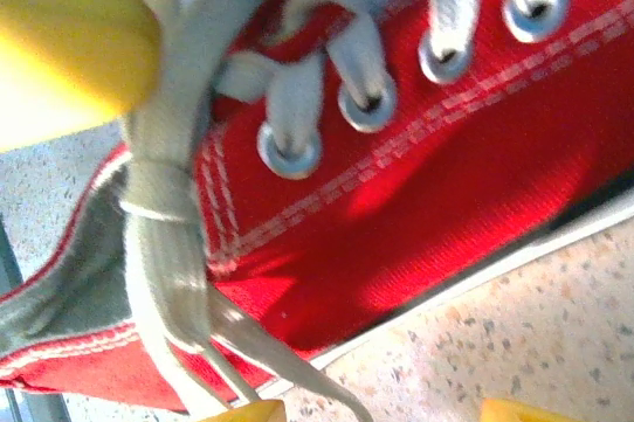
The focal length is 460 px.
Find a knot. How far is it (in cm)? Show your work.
Pixel: (159, 194)
Edge pixels: (128, 185), (195, 197)
Apparent size = √((195 - 128)² + (197 - 185)²) = 68 px
Actual size ≈ 1.0 cm
Distance from the camera = focal length · actual size / apparent size = 460 · 1.0 / 68 = 6.8 cm
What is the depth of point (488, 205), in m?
0.081
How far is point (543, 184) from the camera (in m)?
0.077
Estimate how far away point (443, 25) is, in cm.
7.0
